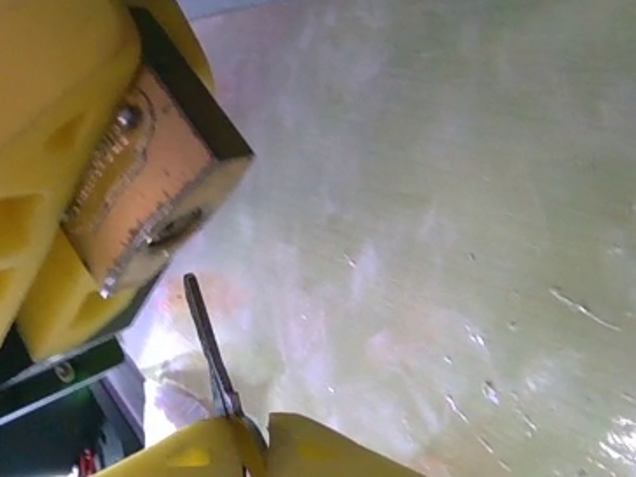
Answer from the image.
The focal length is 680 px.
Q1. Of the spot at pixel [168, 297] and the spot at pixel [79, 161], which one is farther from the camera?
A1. spot at pixel [168, 297]

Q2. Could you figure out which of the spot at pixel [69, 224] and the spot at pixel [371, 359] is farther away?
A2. spot at pixel [371, 359]

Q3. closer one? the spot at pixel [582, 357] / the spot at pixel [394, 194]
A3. spot at pixel [582, 357]

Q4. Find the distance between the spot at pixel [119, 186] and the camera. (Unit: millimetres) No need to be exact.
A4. 81

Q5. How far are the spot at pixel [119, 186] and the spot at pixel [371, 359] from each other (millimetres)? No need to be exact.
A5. 132

